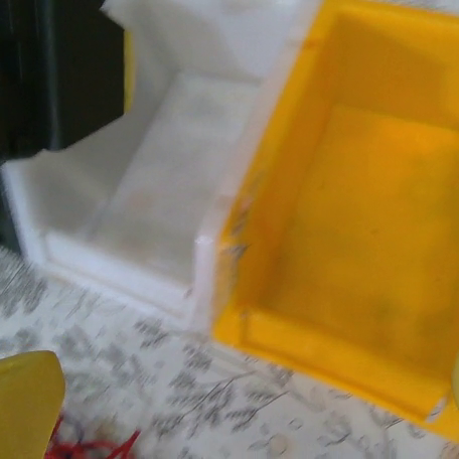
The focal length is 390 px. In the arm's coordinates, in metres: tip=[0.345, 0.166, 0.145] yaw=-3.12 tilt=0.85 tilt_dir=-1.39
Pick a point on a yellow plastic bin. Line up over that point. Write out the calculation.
Yellow plastic bin: pixel (392, 238)
Spot straight below the gripper: (291, 374)
Gap right in the image ≈ 0.059 m
Gap up in the image ≈ 0.072 m
Image right, in the arm's axes = (cos(yaw), sin(yaw)) = (cos(-3.12), sin(-3.12)) = (-1.000, -0.022)
Image up, in the arm's axes = (-sin(yaw), cos(yaw)) = (0.022, -1.000)
Move = gap right × image right + gap up × image up = 0.059 × (-1.000, -0.022) + 0.072 × (0.022, -1.000) = (-0.057, -0.073) m
New position = tip + move = (0.345, 0.166) + (-0.057, -0.073) = (0.288, 0.093) m
Length of the move = √((-0.057)² + (-0.073)²) = 0.093 m
Lined up already (within 0.02 m)? 0.093 ≥ 0.02, so no
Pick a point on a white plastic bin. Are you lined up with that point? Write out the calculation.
White plastic bin: pixel (119, 212)
Spot straight below the gripper: (291, 374)
Gap right in the image ≈ -0.112 m
Gap up in the image ≈ 0.101 m
Image right, in the arm's axes = (cos(yaw), sin(yaw)) = (cos(-3.12), sin(-3.12)) = (-1.000, -0.022)
Image up, in the arm's axes = (-sin(yaw), cos(yaw)) = (0.022, -1.000)
Move = gap right × image right + gap up × image up = -0.112 × (-1.000, -0.022) + 0.101 × (0.022, -1.000) = (0.114, -0.099) m
New position = tip + move = (0.345, 0.166) + (0.114, -0.099) = (0.459, 0.067) m
Length of the move = √(0.114² + (-0.099)²) = 0.151 m
Lined up (within 0.02 m)? 0.151 ≥ 0.02, so no
